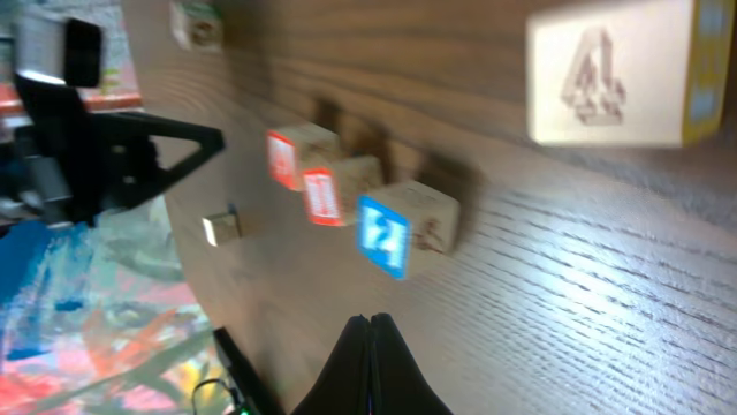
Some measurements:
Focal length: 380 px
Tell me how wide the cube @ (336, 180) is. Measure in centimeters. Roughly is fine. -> 4 centimeters
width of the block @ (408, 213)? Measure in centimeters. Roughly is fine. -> 4 centimeters
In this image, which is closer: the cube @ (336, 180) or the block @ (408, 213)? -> the block
